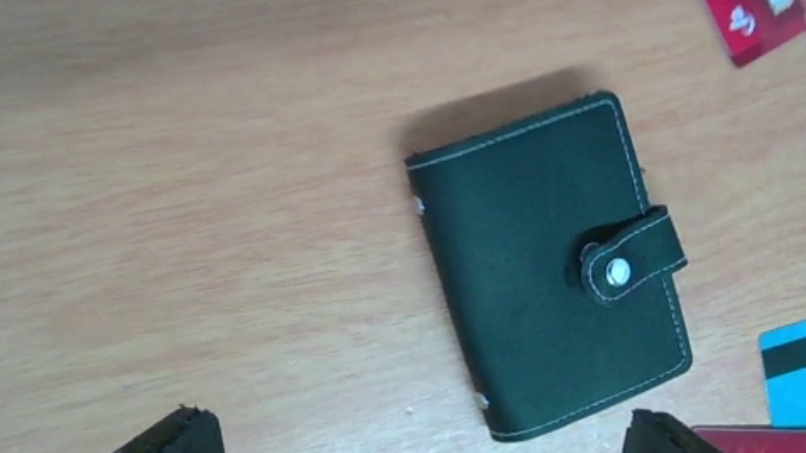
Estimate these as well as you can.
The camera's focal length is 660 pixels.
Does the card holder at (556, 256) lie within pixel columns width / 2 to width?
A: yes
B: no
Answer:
A
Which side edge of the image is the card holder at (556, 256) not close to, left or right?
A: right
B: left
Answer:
B
